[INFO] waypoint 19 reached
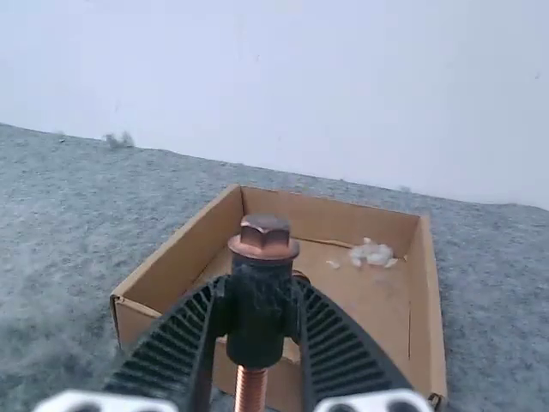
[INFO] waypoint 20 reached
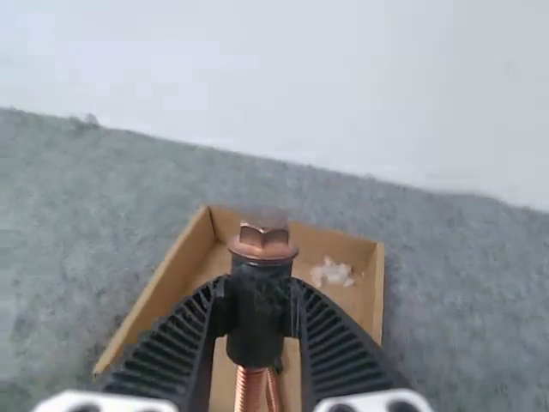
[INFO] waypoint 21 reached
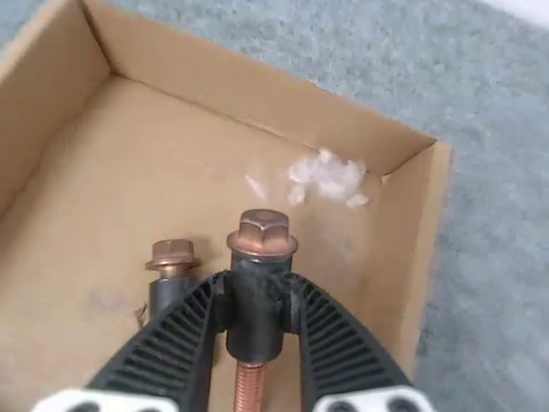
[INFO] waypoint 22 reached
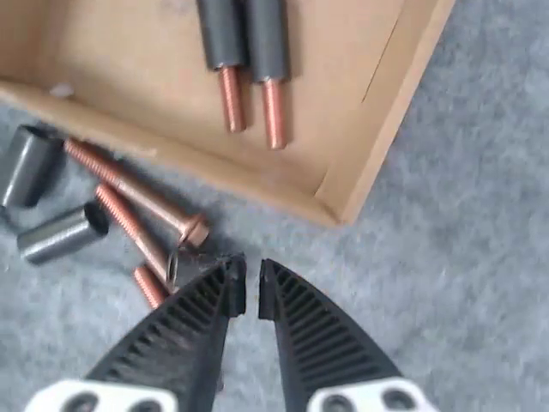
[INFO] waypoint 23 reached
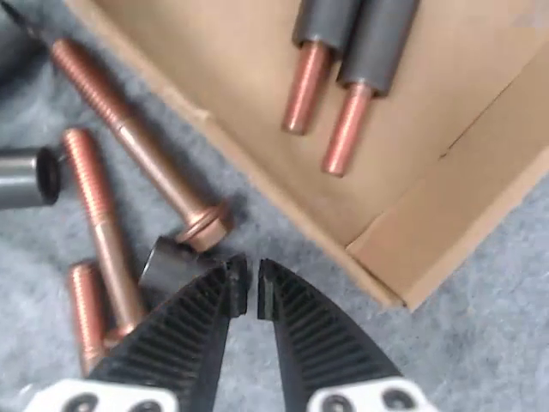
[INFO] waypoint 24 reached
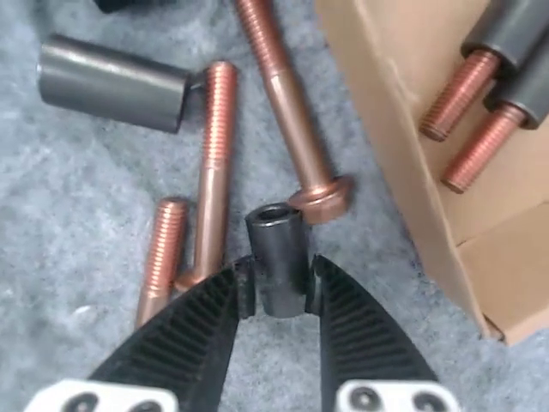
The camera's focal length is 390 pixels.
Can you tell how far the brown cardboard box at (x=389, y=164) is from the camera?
12.3 centimetres
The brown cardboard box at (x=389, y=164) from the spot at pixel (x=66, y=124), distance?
9.7 centimetres
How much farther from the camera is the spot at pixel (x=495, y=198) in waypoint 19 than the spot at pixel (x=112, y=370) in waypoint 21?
36.9 centimetres
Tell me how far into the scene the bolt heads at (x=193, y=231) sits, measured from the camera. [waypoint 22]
17.8 centimetres
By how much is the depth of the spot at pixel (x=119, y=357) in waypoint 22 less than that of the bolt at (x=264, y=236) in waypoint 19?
2.8 centimetres
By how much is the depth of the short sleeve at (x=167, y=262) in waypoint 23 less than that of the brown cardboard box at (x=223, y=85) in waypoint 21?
7.2 centimetres
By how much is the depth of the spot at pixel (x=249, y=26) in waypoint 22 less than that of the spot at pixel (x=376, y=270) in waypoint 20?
14.8 centimetres
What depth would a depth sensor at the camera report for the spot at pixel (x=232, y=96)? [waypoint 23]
13.3 centimetres
